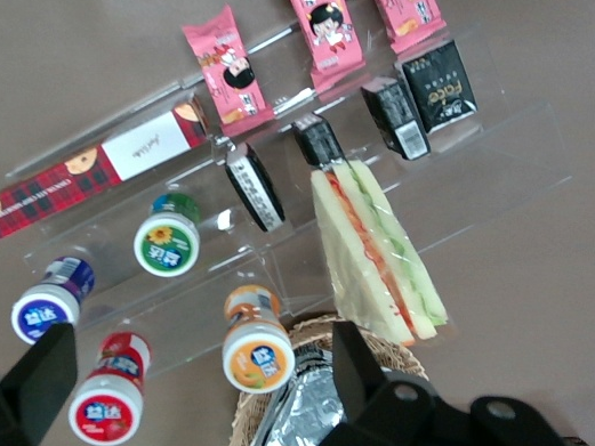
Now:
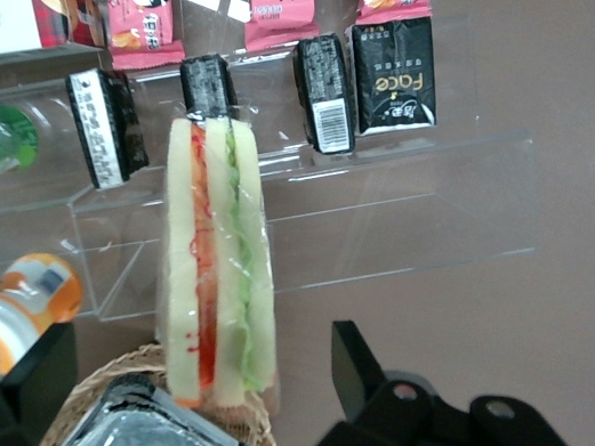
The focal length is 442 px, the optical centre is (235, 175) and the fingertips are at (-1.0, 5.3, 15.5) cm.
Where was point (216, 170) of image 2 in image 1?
[356, 199]
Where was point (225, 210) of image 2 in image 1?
[375, 224]
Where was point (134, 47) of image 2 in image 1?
[239, 119]
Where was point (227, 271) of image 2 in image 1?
[393, 261]
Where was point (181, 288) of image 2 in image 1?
[373, 281]
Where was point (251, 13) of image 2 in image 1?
[315, 66]
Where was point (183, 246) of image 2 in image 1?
[361, 256]
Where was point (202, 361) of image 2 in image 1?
[404, 318]
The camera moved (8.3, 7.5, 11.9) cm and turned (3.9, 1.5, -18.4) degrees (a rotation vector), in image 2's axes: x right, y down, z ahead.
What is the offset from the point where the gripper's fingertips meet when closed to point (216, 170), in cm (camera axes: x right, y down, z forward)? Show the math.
Same point in image 1: (356, 199)
Lens distortion: small
Corrected for the turn = (356, 199) rotated by (-3.9, -1.5, 18.4) degrees = (326, 264)
Disparity in x = 326 - 216 = 110 px
Pixels from centre = 326 - 235 = 91 px
Depth = (focal length * move right - pixels from centre * move ahead) / disparity = (442 * 8.3 - 91 * 11.9) / 110 = (3668.6 - 1082.9) / 110 = 2585.7 / 110 = 23.5 cm
Right of the camera = (x - centre x) * depth / focal length = (216 - 235) * 23.5 / 442 = -1.0 cm
Down from the camera = (y - centre y) * depth / focal length = (170 - 175) * 23.5 / 442 = -0.3 cm
From the fingertips = (right, down, depth) - fingertips = (-1.0, -0.3, 23.5) - (-1.0, 5.3, 15.5) = (0.0, -5.6, 8.0) cm
Between the fingers? no
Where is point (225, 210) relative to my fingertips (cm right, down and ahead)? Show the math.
Same point in image 1: (375, 224)
Lens distortion: small
Corrected for the turn = (375, 224) rotated by (-3.9, -1.5, 18.4) degrees = (337, 294)
Disparity in x = 337 - 225 = 112 px
Pixels from centre = 337 - 235 = 102 px
Depth = (focal length * move right - pixels from centre * move ahead) / disparity = (442 * 8.3 - 102 * 11.9) / 112 = (3668.6 - 1213.8) / 112 = 2454.8 / 112 = 21.9 cm
Right of the camera = (x - centre x) * depth / focal length = (225 - 235) * 21.9 / 442 = -0.5 cm
Down from the camera = (y - centre y) * depth / focal length = (210 - 175) * 21.9 / 442 = 1.7 cm
From the fingertips = (right, down, depth) - fingertips = (-0.5, 1.7, 21.9) - (-1.0, 5.3, 15.5) = (0.5, -3.6, 6.4) cm
Between the fingers? no
